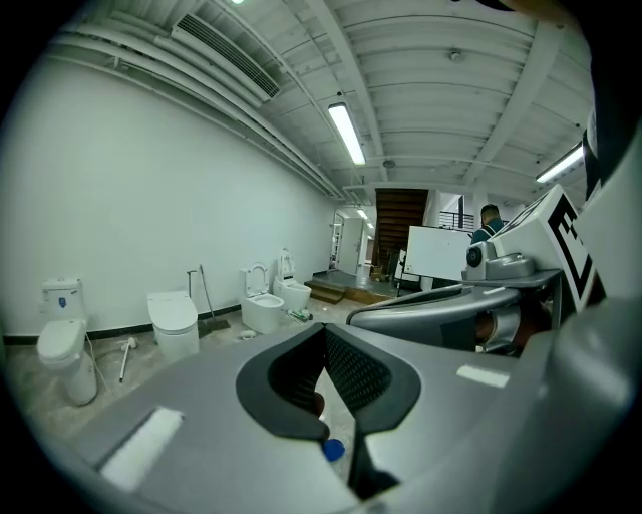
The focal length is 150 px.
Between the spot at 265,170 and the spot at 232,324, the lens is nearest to the spot at 232,324.
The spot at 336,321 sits 2.19 m from the camera.
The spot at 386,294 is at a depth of 3.01 m.
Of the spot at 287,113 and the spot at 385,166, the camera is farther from the spot at 385,166.
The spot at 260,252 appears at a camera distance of 2.34 m.
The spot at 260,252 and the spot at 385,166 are 2.44 m apart.
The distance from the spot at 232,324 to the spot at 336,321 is 1.47 m.
